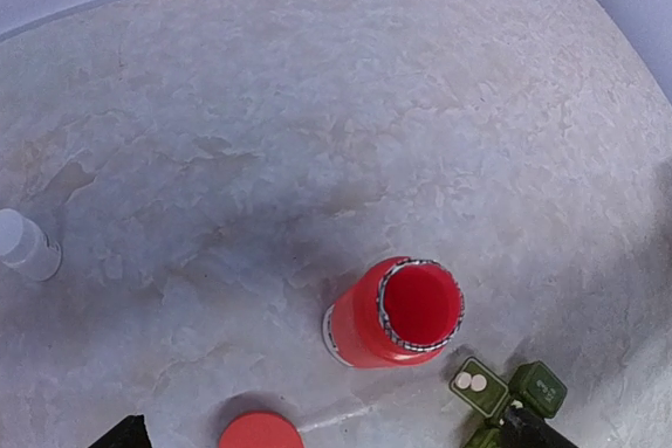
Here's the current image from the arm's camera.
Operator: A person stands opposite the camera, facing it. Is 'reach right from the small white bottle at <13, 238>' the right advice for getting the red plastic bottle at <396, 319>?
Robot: No
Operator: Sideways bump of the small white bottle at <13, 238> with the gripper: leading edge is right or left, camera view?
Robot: Left
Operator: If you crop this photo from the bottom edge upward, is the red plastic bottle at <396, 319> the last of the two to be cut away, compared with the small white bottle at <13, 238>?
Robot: No
